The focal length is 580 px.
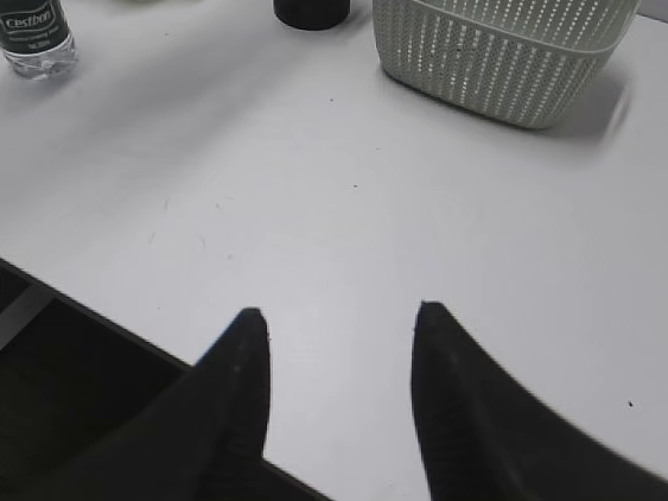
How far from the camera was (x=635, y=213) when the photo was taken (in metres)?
0.440

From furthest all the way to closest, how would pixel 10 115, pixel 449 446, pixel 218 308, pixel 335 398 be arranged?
pixel 10 115 > pixel 218 308 > pixel 335 398 > pixel 449 446

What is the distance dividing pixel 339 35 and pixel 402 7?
121 mm

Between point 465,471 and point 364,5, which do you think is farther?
point 364,5

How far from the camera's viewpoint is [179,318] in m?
0.378

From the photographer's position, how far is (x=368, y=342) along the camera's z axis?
14.55 inches

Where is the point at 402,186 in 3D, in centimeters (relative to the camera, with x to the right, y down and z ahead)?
(5.4, -4.9, 44.9)

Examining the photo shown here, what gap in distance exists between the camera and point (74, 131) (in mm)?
476

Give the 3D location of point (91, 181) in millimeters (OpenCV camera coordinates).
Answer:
(-182, -53, 446)

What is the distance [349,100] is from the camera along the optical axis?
0.509 meters

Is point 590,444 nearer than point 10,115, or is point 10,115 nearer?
point 590,444

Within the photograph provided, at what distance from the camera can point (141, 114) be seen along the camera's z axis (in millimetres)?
491

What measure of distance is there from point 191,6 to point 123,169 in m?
0.229

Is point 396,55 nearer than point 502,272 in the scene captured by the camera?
No

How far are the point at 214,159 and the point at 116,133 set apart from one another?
0.085 metres

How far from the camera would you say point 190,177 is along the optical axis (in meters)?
0.449

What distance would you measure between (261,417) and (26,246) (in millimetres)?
361

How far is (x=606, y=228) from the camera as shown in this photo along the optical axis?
0.430m

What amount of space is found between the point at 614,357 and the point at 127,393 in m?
0.856

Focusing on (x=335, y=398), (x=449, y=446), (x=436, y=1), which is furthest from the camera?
(x=436, y=1)

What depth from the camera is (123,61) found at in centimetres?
53.3

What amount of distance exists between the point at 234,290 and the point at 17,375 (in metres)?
0.818

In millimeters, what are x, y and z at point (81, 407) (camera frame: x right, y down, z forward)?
(-421, 262, 1003)
